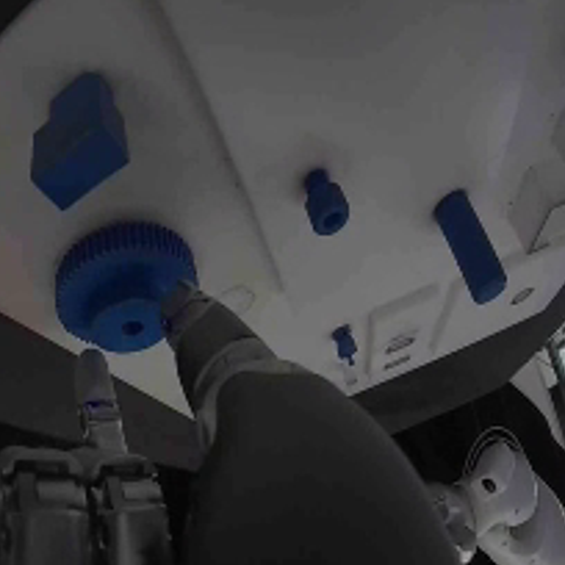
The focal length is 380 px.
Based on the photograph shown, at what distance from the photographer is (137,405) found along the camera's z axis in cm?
26.4

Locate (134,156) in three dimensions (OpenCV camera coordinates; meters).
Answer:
(-0.045, -0.034, 0.113)

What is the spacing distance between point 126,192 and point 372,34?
86mm

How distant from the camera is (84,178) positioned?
0.264ft

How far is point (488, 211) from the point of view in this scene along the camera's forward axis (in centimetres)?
18.0

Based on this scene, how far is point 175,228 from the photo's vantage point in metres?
0.143

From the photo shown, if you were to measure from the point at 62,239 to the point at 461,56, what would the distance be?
0.470 feet

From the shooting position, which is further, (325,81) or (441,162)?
(441,162)

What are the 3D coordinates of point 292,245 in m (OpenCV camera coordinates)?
(0.004, -0.012, 0.154)

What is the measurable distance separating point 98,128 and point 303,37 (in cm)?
5.3

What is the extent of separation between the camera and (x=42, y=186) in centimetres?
7.6

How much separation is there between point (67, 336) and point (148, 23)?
133 mm

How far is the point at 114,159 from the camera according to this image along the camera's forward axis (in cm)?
8.1

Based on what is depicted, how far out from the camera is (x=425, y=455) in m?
1.195

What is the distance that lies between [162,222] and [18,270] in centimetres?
6.0

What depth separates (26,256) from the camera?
4.73 inches

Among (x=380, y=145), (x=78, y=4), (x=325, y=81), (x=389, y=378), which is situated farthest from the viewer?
(x=389, y=378)

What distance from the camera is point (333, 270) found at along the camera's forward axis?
17.7cm

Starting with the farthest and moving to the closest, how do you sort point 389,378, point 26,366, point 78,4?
point 389,378
point 26,366
point 78,4

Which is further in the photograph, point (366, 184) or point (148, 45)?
point (366, 184)

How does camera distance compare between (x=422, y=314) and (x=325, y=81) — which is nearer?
(x=325, y=81)

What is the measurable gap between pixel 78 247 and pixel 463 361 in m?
0.468

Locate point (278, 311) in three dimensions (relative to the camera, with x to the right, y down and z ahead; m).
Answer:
(-0.002, 0.013, 0.217)
